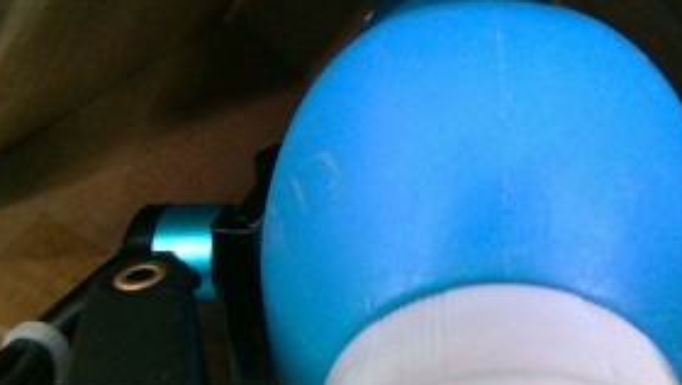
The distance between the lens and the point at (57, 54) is 8.7 centimetres.
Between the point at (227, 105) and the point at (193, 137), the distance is 2.6 centimetres.
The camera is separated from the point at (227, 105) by 16.3 centimetres.
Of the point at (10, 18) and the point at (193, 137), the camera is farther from the point at (193, 137).
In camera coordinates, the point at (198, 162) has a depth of 13.4 centimetres.
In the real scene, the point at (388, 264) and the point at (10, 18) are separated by 5.4 centimetres, point to point.
